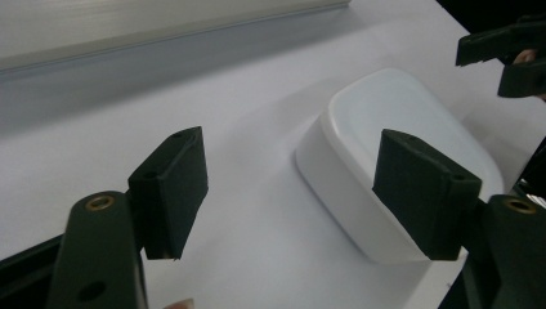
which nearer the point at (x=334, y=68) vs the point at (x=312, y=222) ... point at (x=312, y=222)
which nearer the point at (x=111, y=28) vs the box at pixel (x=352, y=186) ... box at pixel (x=352, y=186)
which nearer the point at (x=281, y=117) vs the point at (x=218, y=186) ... point at (x=218, y=186)
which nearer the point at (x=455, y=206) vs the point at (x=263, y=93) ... point at (x=455, y=206)
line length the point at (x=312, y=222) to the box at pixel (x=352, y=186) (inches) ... 1.9
